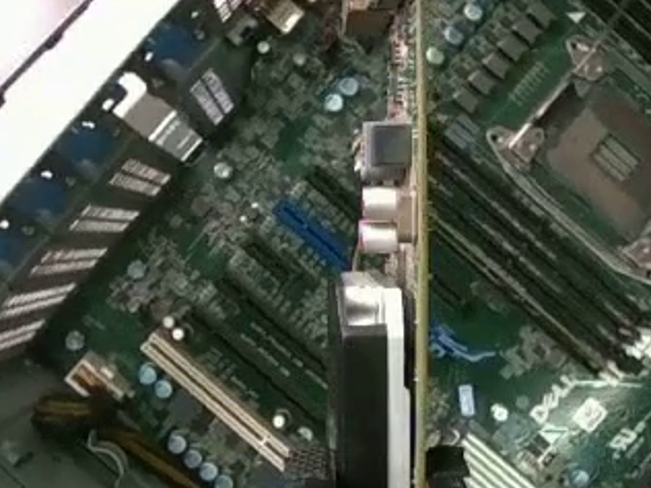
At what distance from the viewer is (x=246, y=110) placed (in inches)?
14.35

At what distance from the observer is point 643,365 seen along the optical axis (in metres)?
0.356

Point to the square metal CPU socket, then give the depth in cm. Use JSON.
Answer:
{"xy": [606, 147], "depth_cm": 36.6}

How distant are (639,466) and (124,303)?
0.801ft

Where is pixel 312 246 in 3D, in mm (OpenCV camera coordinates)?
(-6, 1, 363)

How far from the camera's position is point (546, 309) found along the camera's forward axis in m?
0.364

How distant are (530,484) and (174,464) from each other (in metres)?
0.159

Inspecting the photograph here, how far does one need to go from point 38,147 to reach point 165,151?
9.8cm

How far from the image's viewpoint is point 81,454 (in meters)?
0.319

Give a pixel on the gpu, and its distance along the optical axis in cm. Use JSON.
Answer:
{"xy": [378, 342], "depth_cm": 13.8}

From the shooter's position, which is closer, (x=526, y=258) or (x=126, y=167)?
(x=126, y=167)

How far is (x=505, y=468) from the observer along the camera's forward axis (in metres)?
0.363

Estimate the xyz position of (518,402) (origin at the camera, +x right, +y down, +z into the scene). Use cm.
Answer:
(8.7, 7.2, 36.7)

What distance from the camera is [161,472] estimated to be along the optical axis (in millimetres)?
353

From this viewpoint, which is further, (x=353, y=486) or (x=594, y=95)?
(x=594, y=95)

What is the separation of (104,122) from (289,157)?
0.125 meters

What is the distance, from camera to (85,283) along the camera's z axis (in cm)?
36.3

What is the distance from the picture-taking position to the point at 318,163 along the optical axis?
36.4cm

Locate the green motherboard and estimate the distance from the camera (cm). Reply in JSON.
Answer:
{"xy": [297, 132], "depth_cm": 36.5}

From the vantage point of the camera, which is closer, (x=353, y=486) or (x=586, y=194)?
(x=353, y=486)
